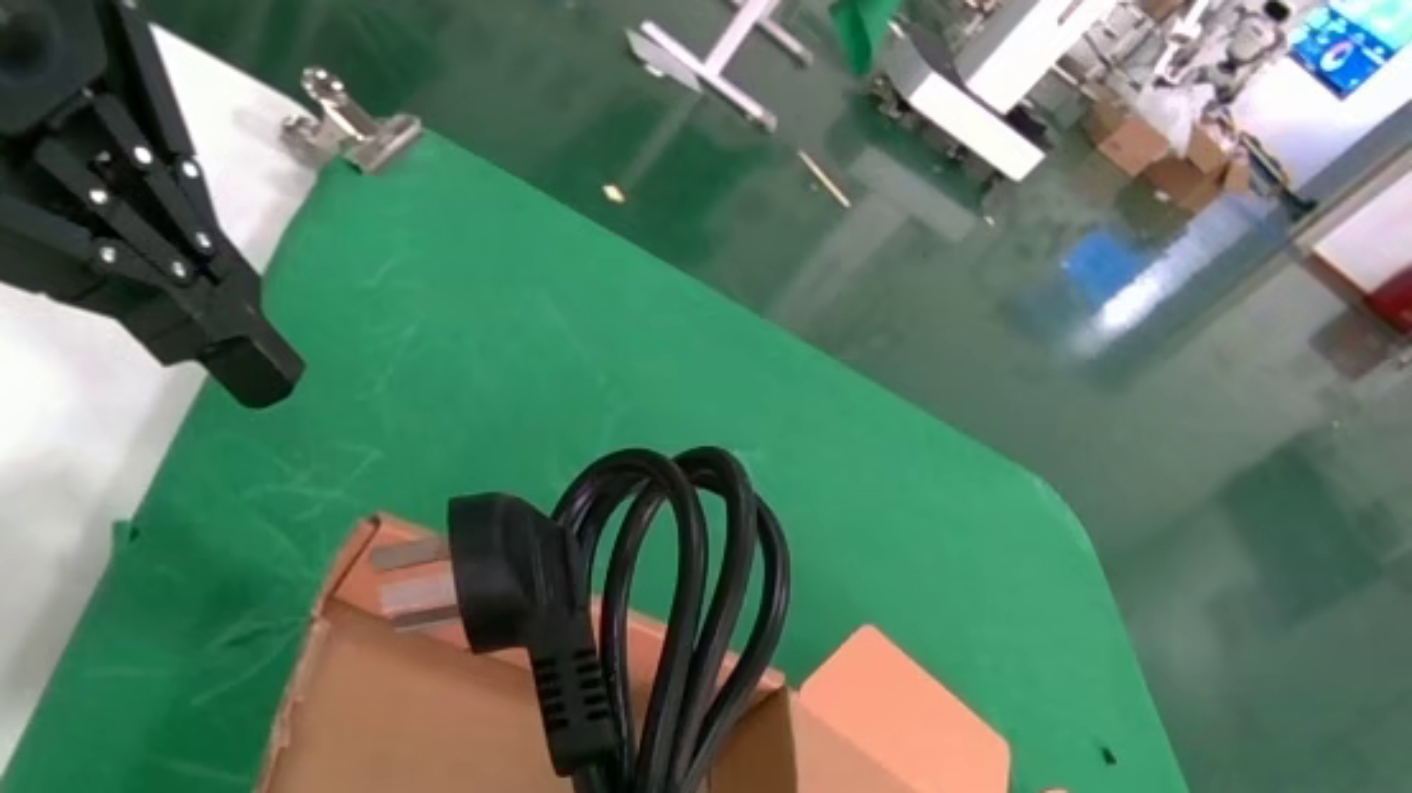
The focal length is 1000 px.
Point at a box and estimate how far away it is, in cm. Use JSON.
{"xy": [1120, 136], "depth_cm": 568.5}
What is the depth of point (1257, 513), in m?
3.590
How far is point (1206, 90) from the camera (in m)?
5.603
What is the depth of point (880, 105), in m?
4.597
